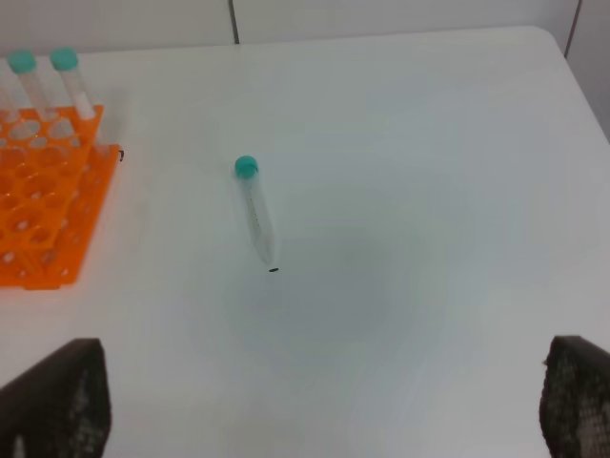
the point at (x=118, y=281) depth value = 467 mm
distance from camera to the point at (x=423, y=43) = 654 mm
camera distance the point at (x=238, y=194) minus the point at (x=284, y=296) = 79 mm
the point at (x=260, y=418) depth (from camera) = 380 mm
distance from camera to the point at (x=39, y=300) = 462 mm
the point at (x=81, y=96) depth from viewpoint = 497 mm
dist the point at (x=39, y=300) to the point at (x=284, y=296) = 197 mm
